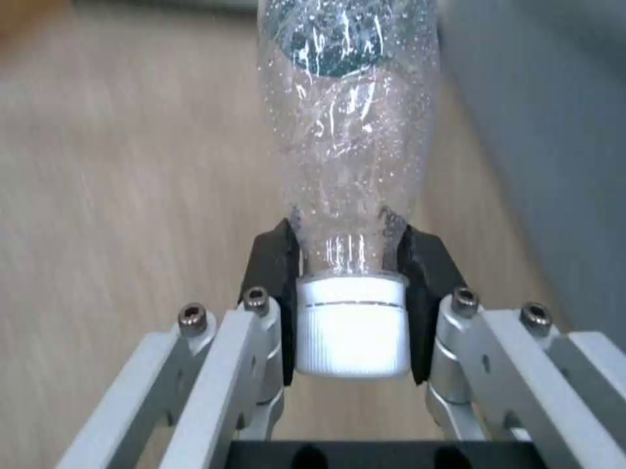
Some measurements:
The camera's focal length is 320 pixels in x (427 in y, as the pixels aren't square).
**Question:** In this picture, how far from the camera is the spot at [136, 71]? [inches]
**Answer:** 19.4 inches

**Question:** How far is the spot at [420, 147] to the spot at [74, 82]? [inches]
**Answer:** 21.2 inches

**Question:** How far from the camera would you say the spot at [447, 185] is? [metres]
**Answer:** 0.412 metres

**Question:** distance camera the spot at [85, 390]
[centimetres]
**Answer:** 23.8 centimetres

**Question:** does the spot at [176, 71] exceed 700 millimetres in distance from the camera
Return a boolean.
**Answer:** false

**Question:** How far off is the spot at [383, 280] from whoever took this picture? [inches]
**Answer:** 3.8 inches

